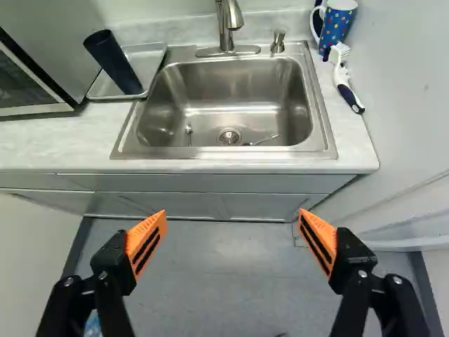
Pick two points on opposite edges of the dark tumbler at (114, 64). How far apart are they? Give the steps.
Real span ~ 7.4 cm
Edge pixels: (104, 70), (126, 58)
Span in the image = sqrt((126 - 104)**2 + (70 - 58)**2) = 25 px
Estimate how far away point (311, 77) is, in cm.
56.4
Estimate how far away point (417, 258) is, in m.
1.02
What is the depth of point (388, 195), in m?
0.38
